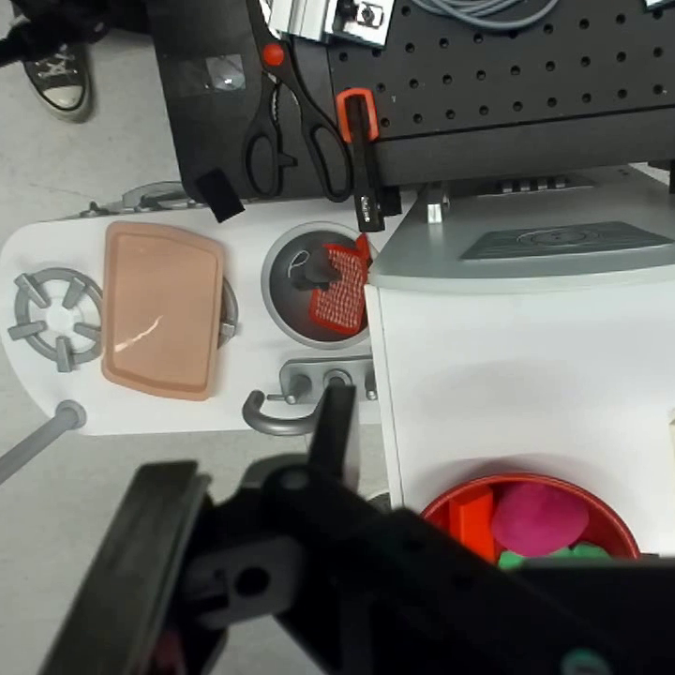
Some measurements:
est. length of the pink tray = 23 cm
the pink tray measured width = 16 cm
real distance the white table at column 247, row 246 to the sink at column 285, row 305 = 9 cm
